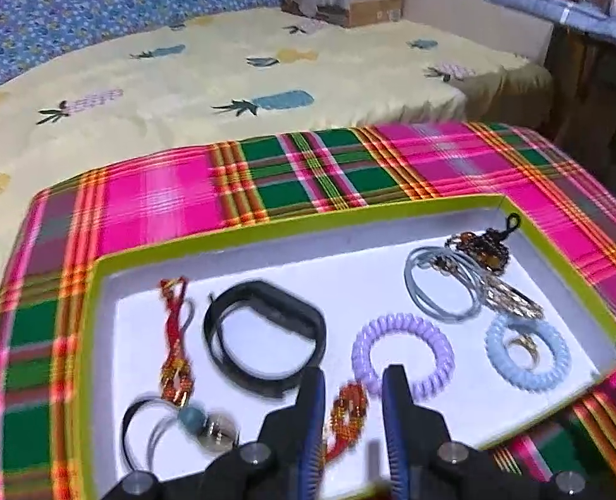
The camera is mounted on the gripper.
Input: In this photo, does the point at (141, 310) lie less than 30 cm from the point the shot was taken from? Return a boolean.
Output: true
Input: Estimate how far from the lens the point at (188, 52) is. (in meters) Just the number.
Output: 0.928
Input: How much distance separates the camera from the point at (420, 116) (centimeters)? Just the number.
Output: 66.5
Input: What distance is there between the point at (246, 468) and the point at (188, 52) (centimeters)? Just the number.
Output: 108.3
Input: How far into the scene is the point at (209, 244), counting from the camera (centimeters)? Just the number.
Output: 22.2
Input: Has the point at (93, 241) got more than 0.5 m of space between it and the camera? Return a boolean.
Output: false
